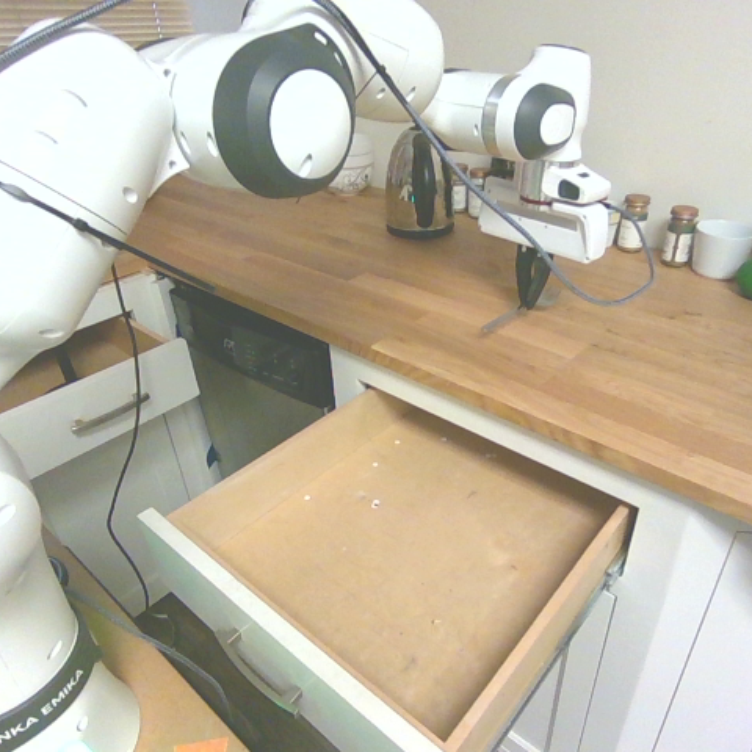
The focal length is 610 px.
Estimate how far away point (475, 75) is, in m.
0.731
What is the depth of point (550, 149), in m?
0.723
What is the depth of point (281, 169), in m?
0.402
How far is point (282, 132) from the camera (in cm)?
38.8
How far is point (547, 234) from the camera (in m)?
0.840
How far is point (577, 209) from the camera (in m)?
0.785
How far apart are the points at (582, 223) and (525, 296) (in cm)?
15.2
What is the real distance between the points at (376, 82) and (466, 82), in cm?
26.5
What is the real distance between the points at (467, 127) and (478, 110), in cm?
2.5
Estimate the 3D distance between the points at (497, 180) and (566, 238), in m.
0.146
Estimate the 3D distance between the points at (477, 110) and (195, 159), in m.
0.394
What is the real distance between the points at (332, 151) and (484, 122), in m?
0.356
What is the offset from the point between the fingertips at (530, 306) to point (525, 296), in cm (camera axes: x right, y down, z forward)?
-1.0, -1.2, -1.4
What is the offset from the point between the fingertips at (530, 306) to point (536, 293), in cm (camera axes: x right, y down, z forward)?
0.5, -1.6, -2.4
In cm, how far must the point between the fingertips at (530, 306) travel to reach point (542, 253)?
9.3
